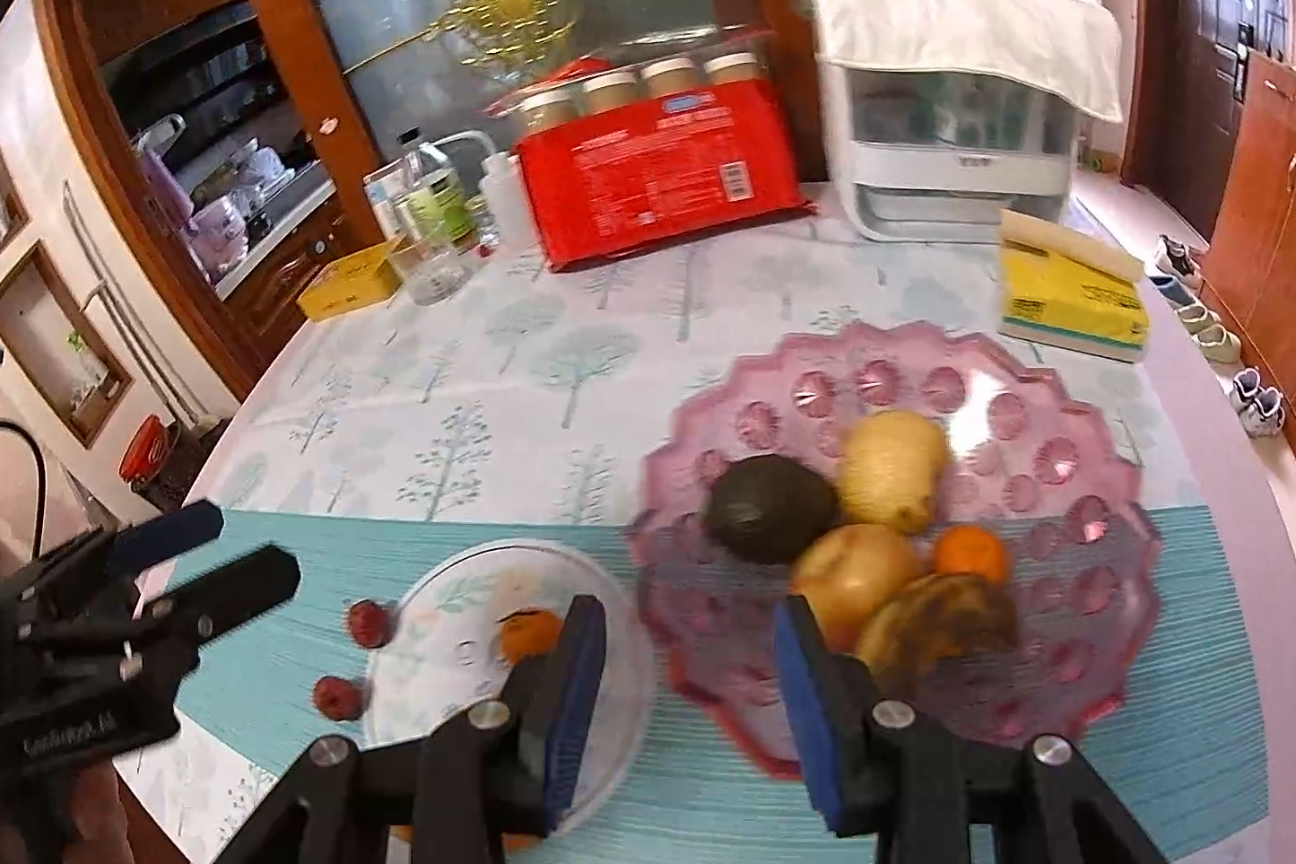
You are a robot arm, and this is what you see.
> If every pixel's y is replaced by the image height minus y, which side of the large orange at <967, 547> does the avocado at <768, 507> land on, left or right? Return JSON.
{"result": "left"}
> If someone pokes the right side of the avocado from the camera's perspective, does it slide farther or closer with respect to the large orange at <967, 547>? Return JSON.
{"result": "farther"}
> Scanning this image right to left, as in Arabic, would you reach the apple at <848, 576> before or after the centre? Return JSON.
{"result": "before"}
